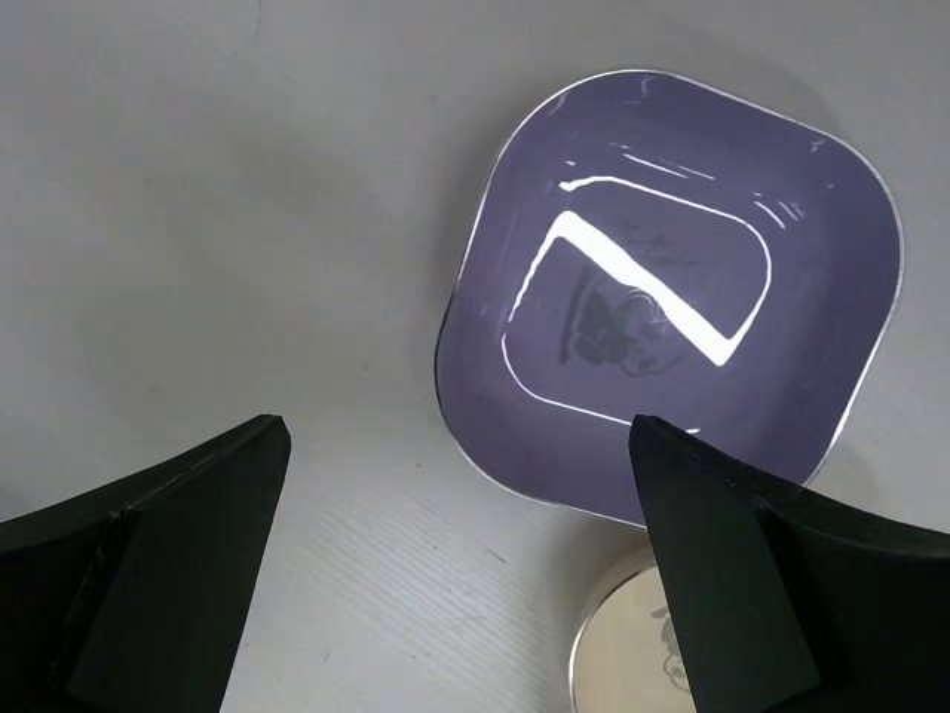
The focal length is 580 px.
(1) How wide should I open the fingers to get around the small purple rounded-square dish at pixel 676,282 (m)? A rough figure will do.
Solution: ~0.15 metres.
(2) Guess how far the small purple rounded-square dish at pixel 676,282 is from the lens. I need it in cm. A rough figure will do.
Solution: ~22 centimetres.
